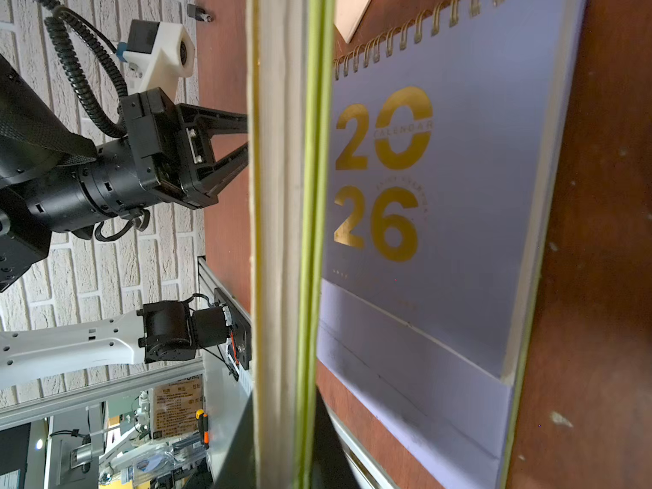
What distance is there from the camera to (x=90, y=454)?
2.438 feet

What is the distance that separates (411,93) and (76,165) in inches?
9.05

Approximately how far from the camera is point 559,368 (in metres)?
0.125

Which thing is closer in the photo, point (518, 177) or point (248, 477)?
point (248, 477)

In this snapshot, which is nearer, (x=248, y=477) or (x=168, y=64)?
(x=248, y=477)

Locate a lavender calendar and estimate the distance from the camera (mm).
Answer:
[446, 207], 140 mm

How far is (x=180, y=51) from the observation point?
0.767ft

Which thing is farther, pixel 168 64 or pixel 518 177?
pixel 168 64

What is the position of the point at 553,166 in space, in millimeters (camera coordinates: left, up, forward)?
(-81, 27, 116)

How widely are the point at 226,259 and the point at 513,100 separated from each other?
48.3cm

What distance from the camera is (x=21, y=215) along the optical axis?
18.3cm

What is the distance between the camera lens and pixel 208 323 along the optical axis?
1.545 ft

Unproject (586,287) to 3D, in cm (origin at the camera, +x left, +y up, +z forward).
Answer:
(-9.1, -1.4, 11.6)

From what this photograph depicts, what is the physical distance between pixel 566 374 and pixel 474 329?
32 millimetres

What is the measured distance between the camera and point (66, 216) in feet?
0.653

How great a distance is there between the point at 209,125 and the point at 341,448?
242mm

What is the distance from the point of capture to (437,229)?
0.146m

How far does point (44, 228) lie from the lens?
20.1cm
